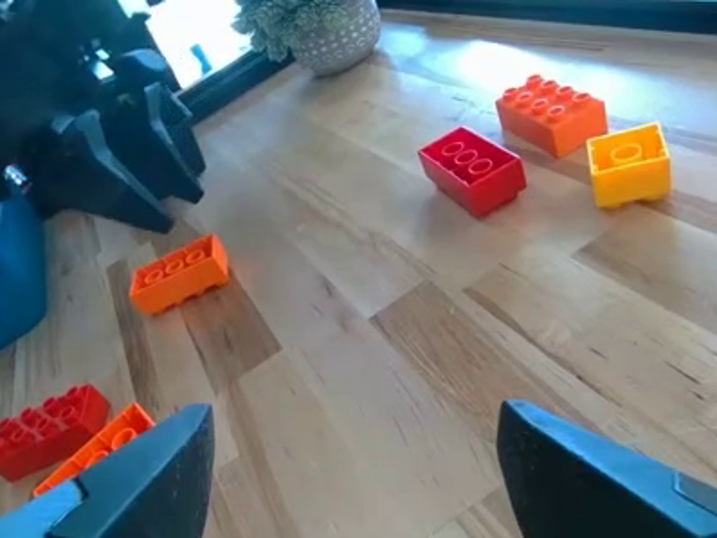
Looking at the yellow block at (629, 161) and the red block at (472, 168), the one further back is the red block.
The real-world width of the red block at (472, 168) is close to 37 millimetres.
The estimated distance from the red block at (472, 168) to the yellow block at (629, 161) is 80 millimetres.
